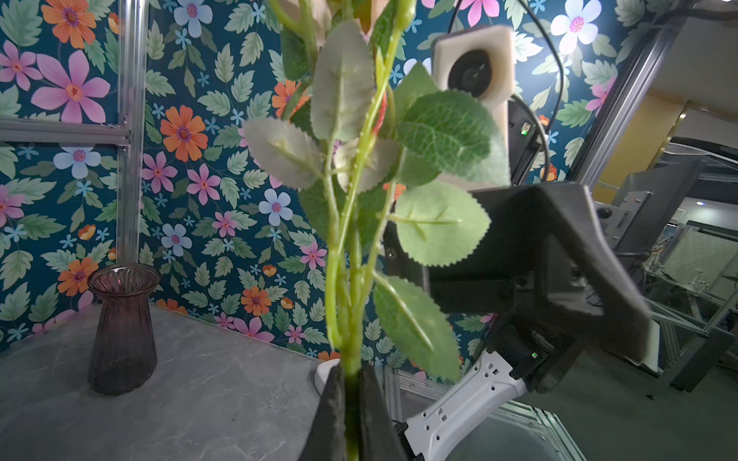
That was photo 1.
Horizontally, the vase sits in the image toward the left.
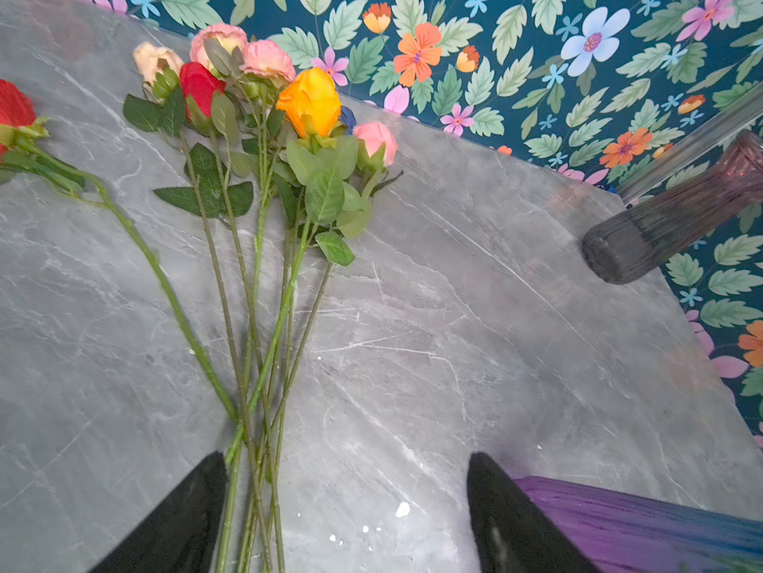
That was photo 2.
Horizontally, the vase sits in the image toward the right.
